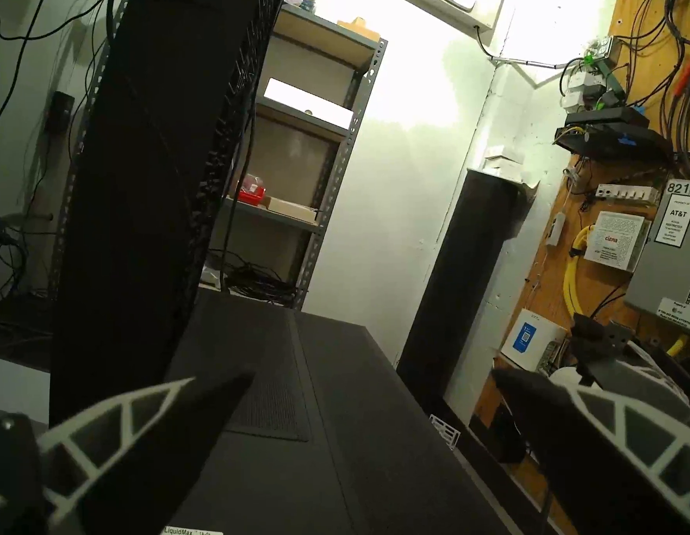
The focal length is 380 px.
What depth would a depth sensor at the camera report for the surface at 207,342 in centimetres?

51.1

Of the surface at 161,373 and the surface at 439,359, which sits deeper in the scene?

surface at 439,359

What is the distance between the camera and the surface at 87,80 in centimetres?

154.1

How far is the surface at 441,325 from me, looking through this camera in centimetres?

177.4

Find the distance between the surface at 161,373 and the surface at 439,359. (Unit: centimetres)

152.0

